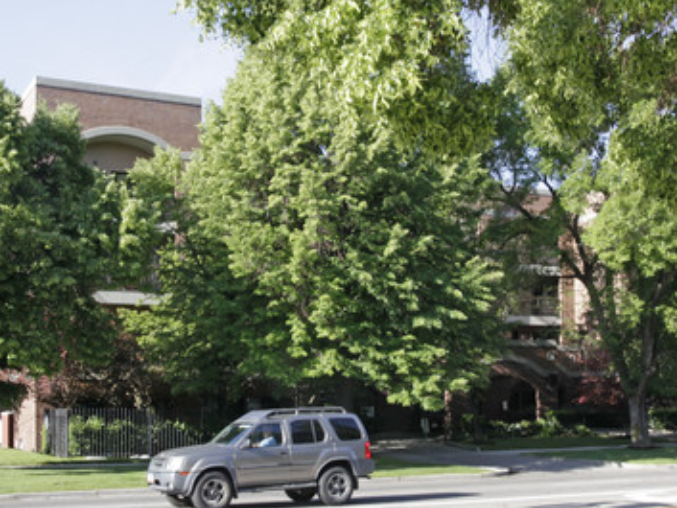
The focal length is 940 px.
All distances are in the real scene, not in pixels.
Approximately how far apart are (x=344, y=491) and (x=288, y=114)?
1264 centimetres

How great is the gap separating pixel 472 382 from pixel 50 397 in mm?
14857

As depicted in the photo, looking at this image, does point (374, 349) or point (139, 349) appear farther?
point (139, 349)

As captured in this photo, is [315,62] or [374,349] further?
[374,349]

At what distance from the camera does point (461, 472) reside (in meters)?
25.9

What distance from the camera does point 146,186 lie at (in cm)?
2750

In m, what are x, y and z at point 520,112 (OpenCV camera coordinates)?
(6.25, -4.87, 32.01)

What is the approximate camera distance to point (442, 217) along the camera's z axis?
28.7 meters

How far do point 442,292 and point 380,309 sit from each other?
6.74 ft

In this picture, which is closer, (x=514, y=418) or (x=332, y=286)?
(x=332, y=286)

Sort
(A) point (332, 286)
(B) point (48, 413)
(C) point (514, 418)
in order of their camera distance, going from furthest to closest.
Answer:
(C) point (514, 418) → (B) point (48, 413) → (A) point (332, 286)

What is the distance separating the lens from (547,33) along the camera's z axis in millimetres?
8565

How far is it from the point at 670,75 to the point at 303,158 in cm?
1837

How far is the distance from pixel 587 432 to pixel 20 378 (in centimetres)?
2507

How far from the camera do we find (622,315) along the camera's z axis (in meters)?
33.4

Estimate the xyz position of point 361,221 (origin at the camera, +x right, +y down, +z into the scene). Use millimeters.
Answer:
(662, -944, 27017)

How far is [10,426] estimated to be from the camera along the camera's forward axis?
3601 cm

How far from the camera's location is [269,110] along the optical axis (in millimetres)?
27353

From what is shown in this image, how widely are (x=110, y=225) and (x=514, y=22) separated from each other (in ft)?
61.9

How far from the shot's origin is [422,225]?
91.7 ft

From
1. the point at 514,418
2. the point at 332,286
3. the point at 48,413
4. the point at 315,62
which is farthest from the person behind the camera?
the point at 514,418

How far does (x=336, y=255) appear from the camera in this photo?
2725 centimetres

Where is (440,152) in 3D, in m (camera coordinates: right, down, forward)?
(0.97, -0.97, 8.90)
